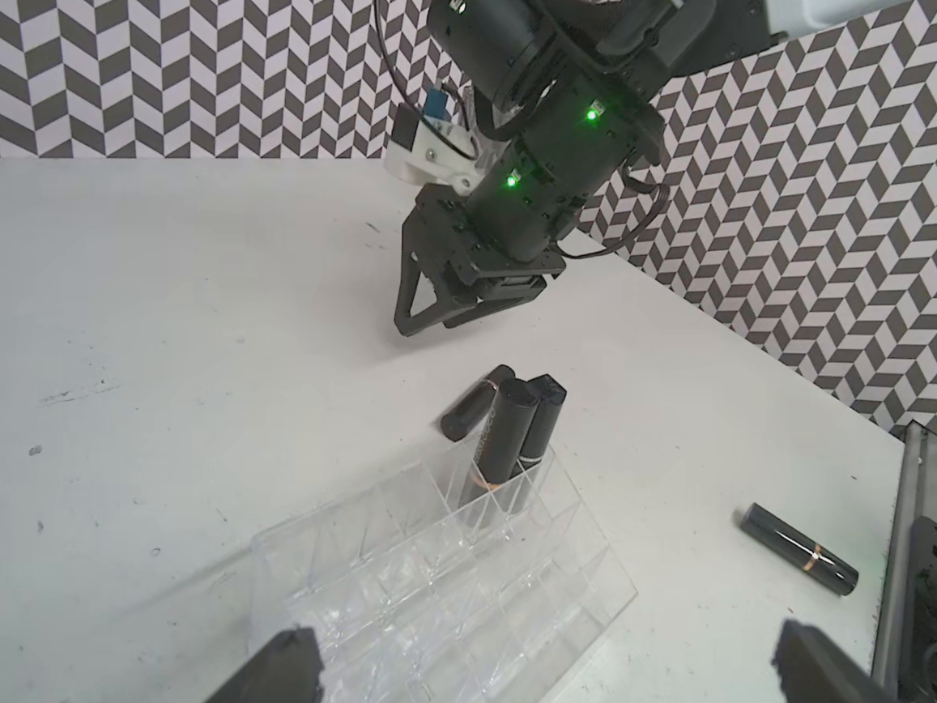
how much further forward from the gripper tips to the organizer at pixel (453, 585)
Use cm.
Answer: 13.5 cm
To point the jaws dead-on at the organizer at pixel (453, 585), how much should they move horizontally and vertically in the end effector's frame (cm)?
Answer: Left by 3.6 cm, down by 15.2 cm
